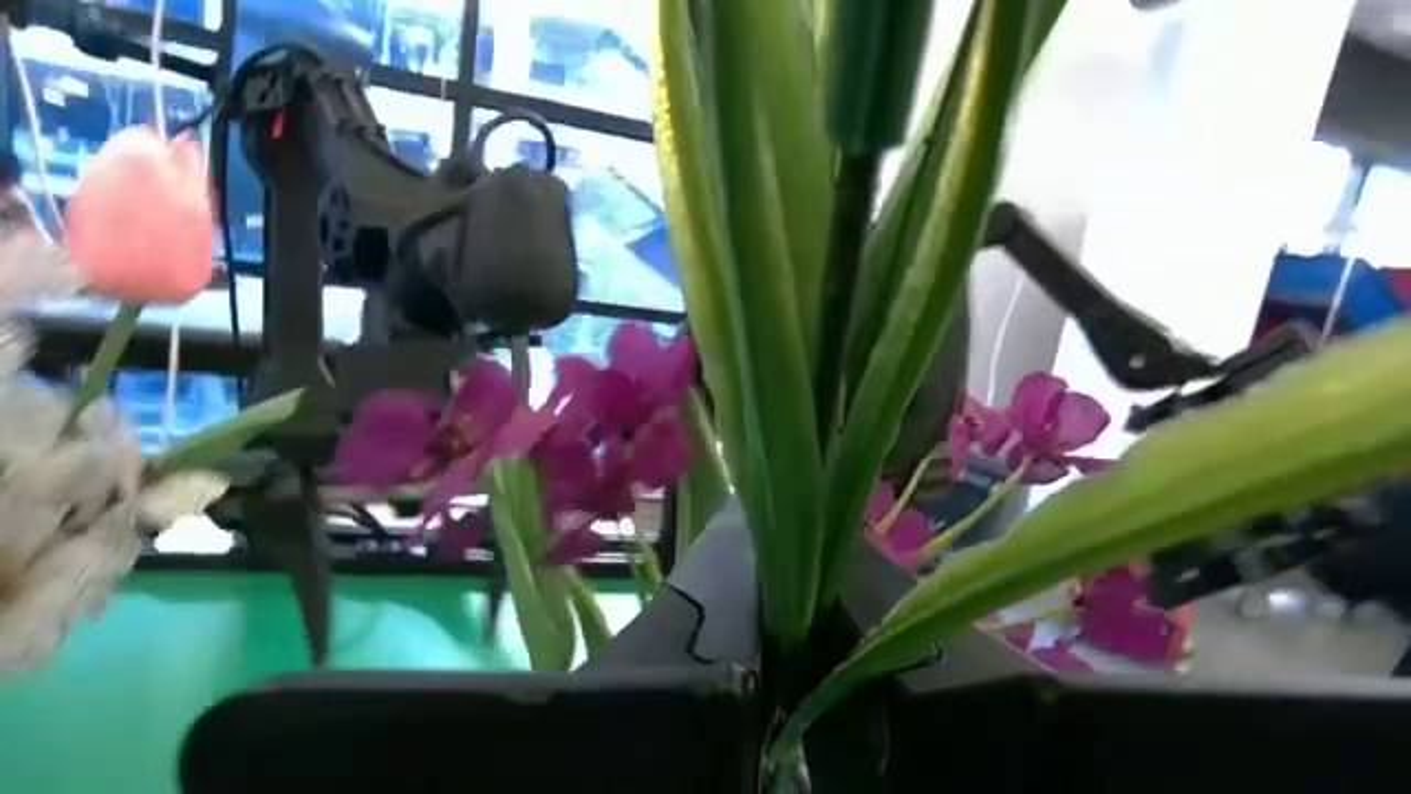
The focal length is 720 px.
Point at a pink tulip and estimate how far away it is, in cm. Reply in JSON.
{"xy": [139, 206], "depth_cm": 17.9}
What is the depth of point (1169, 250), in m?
2.646
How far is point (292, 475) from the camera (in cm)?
32.9
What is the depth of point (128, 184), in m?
0.178
